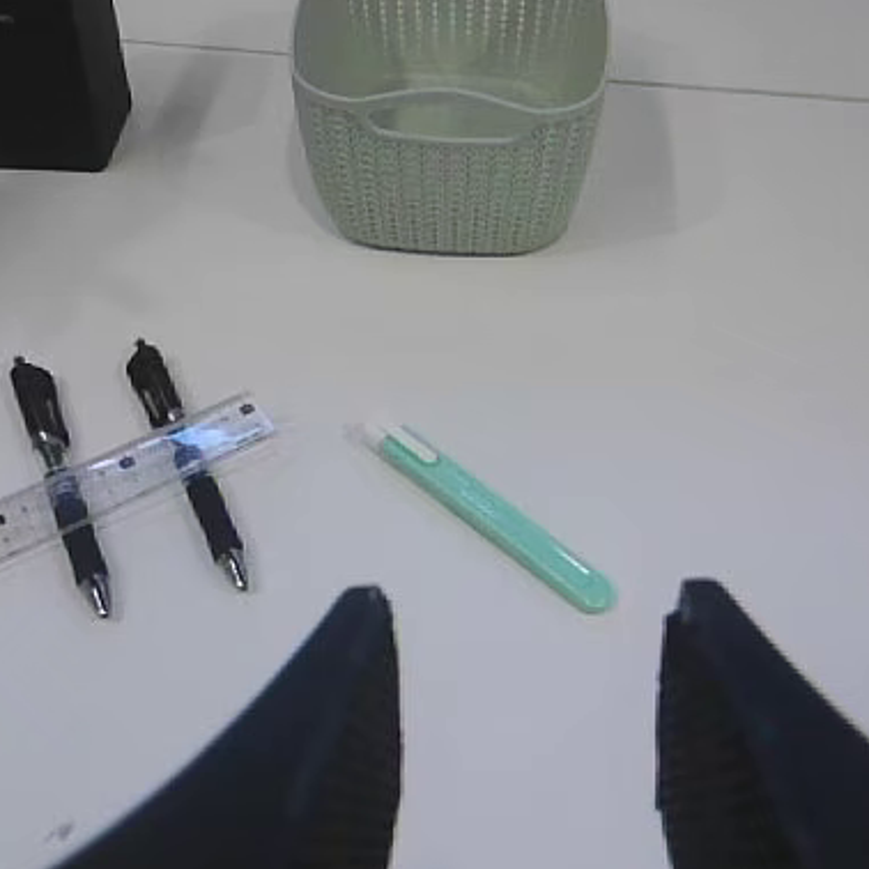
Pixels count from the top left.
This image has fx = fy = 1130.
Lateral offset, tool tip to the mint-green pen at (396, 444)? (Unit: mm) Digits only. Count right as positive. -47
How far forward must the end effector still travel before its fingertips come level with the mint-green pen? (Unit: mm) Digits only. 314
